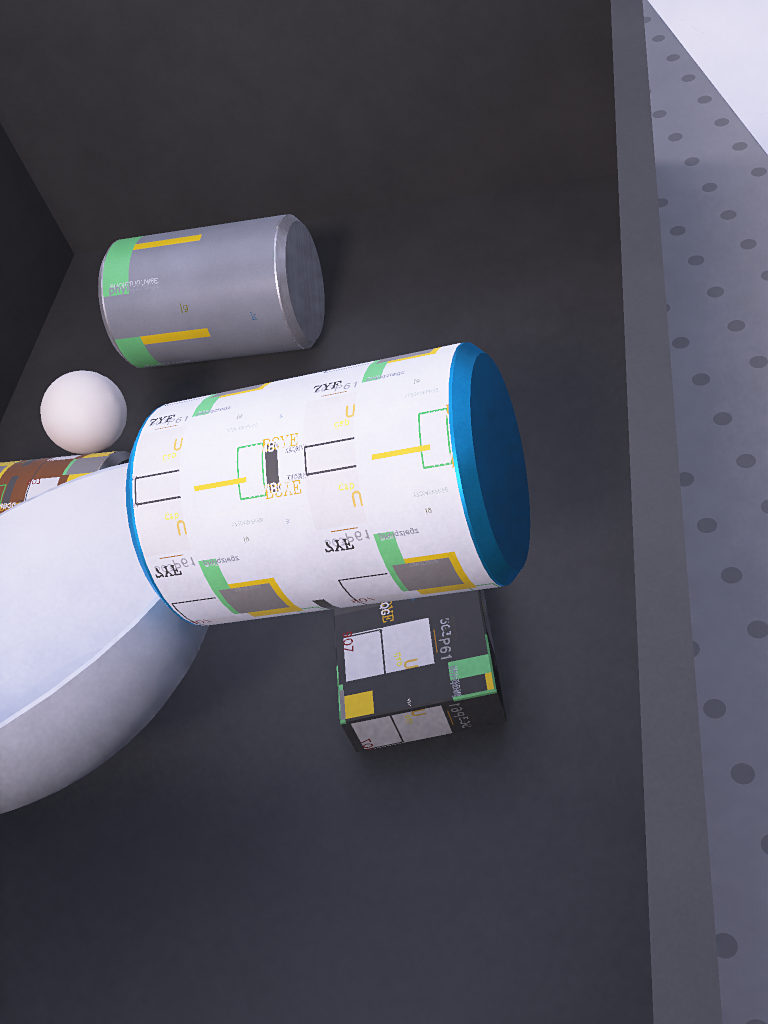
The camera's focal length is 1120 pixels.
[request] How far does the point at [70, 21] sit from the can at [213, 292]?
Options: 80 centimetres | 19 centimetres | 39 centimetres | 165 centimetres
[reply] 19 centimetres
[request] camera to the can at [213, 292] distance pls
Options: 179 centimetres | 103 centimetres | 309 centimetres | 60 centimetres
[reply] 60 centimetres
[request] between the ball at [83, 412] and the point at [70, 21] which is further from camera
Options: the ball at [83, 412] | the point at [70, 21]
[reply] the point at [70, 21]
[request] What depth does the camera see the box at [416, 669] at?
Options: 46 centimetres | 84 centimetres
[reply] 46 centimetres
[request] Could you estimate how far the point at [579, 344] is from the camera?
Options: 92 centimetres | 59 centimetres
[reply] 59 centimetres
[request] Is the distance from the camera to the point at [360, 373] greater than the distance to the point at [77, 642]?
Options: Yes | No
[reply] No
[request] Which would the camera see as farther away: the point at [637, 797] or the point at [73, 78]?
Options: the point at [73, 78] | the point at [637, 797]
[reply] the point at [73, 78]
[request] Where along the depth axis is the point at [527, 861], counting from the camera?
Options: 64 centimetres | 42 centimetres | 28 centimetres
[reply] 42 centimetres
